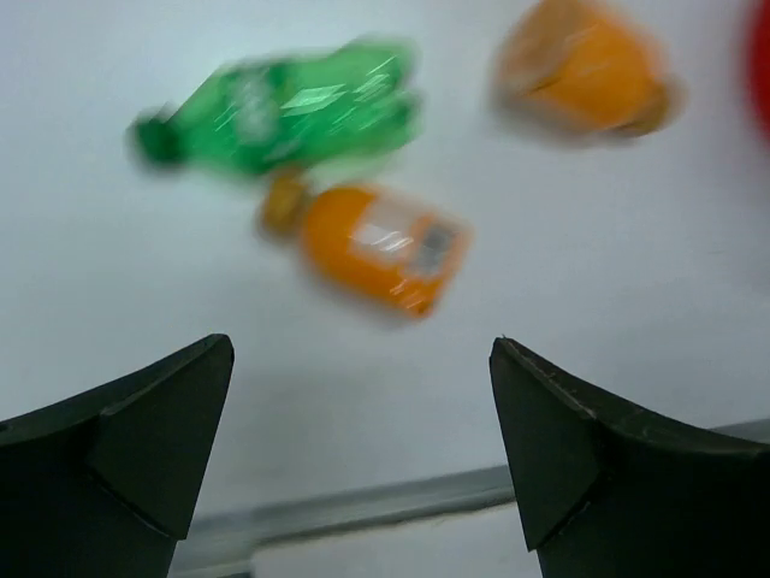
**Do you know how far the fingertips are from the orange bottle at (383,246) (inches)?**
5.0

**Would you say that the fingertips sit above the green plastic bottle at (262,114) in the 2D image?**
no

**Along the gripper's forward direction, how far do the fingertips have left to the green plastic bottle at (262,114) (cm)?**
16.5

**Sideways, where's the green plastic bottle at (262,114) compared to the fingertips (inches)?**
2.4 to the left

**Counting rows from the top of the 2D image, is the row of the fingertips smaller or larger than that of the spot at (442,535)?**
smaller

